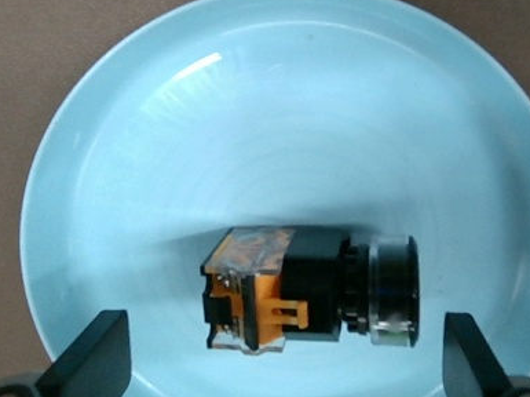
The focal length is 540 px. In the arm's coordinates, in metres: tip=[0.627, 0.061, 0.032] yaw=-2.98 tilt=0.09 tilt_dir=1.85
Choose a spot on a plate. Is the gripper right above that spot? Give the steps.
Plate: at (289, 120)
Spot straight below the gripper: (286, 341)
Error right in the image: about 0.001 m
Error up in the image: about 0.065 m
Image right, in the arm's axes = (cos(yaw), sin(yaw)) = (cos(-2.98), sin(-2.98)) = (-0.987, -0.161)
Image up, in the arm's axes = (-sin(yaw), cos(yaw)) = (0.161, -0.987)
Move = error right * image right + error up * image up = 0.001 * (-0.987, -0.161) + 0.065 * (0.161, -0.987) = (0.009, -0.064) m
Target = tip + move = (0.627, 0.061) + (0.009, -0.064) = (0.636, -0.003) m
Distance to move = sqrt(0.009^2 + (-0.064)^2) = 0.065 m
Lined up (within 0.02 m)? 0.065 >= 0.02, so no
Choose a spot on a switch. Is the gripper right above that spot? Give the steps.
Switch: at (309, 288)
Spot straight below the gripper: (286, 341)
Error right in the image: about 0.007 m
Error up in the image: about 0.017 m
Image right, in the arm's axes = (cos(yaw), sin(yaw)) = (cos(-2.98), sin(-2.98)) = (-0.987, -0.161)
Image up, in the arm's axes = (-sin(yaw), cos(yaw)) = (0.161, -0.987)
Move = error right * image right + error up * image up = 0.007 * (-0.987, -0.161) + 0.017 * (0.161, -0.987) = (-0.004, -0.018) m
Target = tip + move = (0.627, 0.061) + (-0.004, -0.018) = (0.623, 0.043) m
Distance to move = sqrt((-0.004)^2 + (-0.018)^2) = 0.018 m
Lined up (within 0.02 m)? 0.018 < 0.02, so yes
